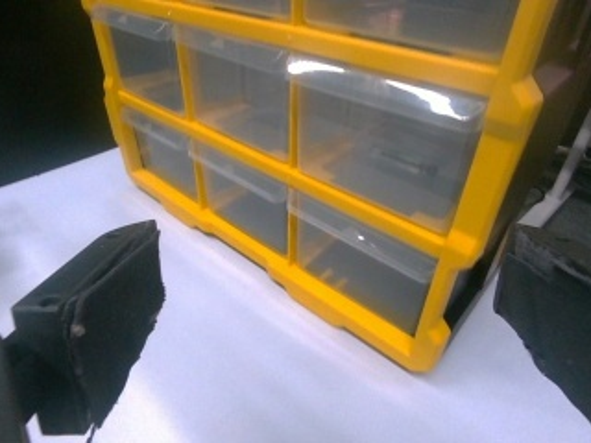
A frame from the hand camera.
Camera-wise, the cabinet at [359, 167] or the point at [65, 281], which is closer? The point at [65, 281] is in front.
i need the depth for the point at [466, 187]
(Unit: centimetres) It's 20.0 cm away.
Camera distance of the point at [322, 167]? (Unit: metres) Roughly 0.268 m.
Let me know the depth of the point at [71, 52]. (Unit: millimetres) Roughly 500 mm.
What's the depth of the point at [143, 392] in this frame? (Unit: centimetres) About 27.8 cm.
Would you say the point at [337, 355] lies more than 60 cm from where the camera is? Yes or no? no
